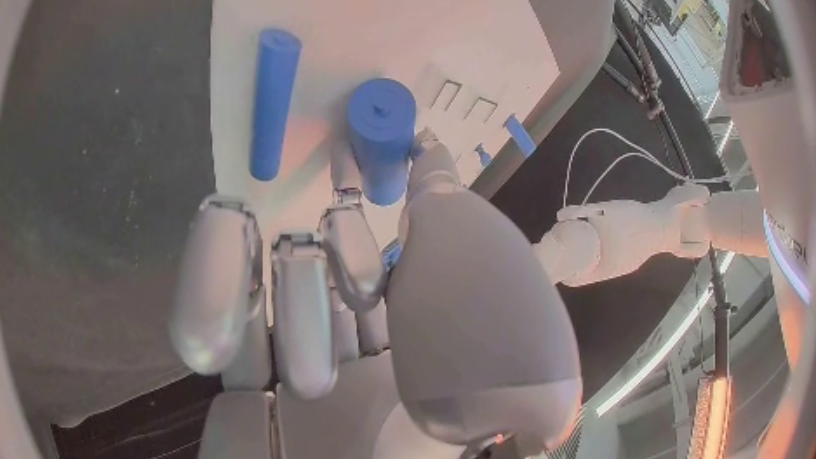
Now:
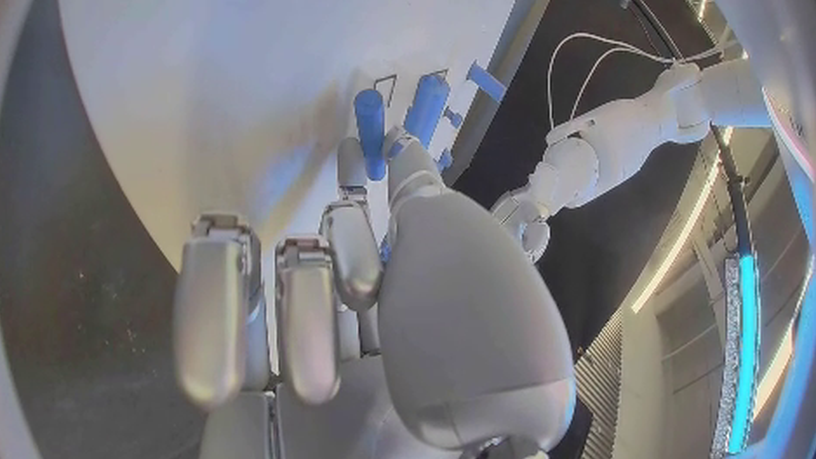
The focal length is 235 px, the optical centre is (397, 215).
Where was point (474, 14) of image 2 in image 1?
[525, 69]
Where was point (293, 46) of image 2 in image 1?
[403, 7]
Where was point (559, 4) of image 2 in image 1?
[592, 96]
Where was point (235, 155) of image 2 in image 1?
[323, 67]
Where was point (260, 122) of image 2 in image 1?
[354, 53]
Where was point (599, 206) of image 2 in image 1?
[588, 299]
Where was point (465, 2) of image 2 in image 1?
[523, 54]
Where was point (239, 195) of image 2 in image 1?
[307, 108]
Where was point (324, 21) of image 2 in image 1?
[429, 4]
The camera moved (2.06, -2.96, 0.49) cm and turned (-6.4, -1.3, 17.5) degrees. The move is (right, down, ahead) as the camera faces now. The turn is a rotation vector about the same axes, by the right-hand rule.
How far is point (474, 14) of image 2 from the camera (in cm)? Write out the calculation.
Same point in image 1: (525, 69)
Lens distortion: too large to triangulate
Depth ≈ 18.1 cm
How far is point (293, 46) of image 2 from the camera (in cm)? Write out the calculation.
Same point in image 1: (403, 7)
Lens distortion: too large to triangulate
Depth ≈ 7.7 cm
